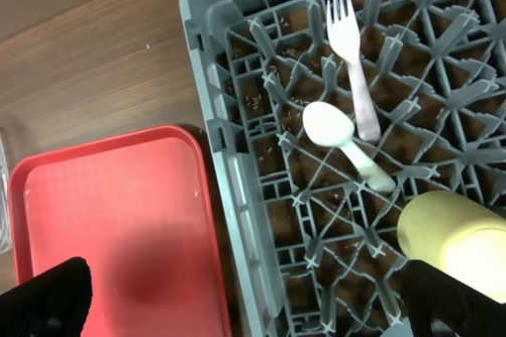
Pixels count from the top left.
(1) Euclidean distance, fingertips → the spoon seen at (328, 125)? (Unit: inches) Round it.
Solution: roughly 7 in
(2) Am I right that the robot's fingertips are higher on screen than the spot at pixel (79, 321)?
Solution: yes
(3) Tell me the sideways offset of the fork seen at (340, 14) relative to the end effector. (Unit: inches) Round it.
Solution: right 3 in
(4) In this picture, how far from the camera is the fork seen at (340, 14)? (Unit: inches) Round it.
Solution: roughly 11 in
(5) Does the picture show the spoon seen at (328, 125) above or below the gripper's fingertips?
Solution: above
